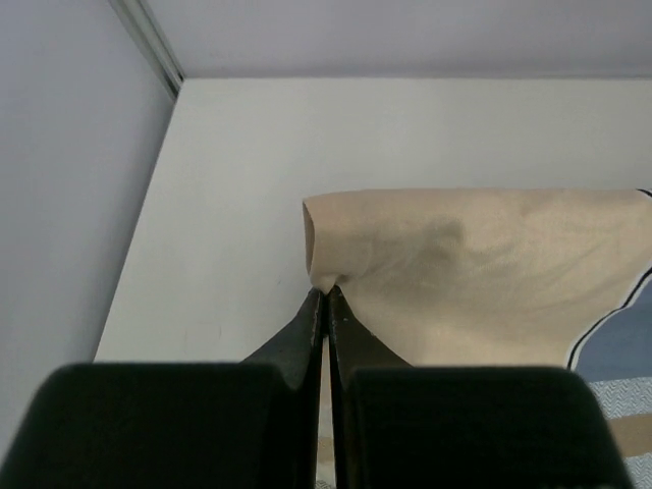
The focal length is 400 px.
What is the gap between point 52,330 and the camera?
1.430 feet

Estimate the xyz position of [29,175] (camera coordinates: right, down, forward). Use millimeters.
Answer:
(-306, -69, 399)

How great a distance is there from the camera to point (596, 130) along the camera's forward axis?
0.520 metres

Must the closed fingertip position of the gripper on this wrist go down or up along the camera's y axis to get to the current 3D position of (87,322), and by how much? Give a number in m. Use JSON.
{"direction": "down", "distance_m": 0.081}

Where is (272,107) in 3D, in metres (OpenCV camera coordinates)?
(-0.086, -0.206, 0.600)

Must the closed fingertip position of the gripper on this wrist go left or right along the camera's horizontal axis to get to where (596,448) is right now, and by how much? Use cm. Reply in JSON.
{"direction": "right", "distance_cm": 2.2}

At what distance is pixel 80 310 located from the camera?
0.478 m

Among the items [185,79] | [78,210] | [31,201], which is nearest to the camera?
[31,201]

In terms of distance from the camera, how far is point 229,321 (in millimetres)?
472

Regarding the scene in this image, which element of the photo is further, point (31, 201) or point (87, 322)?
point (87, 322)

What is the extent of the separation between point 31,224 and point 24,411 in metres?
0.194

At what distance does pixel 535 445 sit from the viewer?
0.030 meters

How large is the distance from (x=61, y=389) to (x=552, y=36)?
0.658 metres

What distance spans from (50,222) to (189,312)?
18.0 cm

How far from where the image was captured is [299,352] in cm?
8.6

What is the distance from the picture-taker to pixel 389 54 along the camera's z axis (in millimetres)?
577

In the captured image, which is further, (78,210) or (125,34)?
(125,34)

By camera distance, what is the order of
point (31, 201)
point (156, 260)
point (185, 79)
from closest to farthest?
point (31, 201)
point (156, 260)
point (185, 79)

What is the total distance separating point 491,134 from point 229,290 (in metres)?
0.402

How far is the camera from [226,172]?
56.0 centimetres

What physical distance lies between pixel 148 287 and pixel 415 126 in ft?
1.367

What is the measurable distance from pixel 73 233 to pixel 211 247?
15.8 centimetres

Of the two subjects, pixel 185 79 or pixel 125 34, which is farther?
pixel 185 79

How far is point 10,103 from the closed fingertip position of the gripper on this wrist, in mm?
408

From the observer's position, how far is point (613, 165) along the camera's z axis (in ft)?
1.624

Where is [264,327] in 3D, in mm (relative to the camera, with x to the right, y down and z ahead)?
(-76, 98, 464)

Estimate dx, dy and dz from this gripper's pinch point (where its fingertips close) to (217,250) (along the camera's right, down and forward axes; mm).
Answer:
(-142, -10, 362)
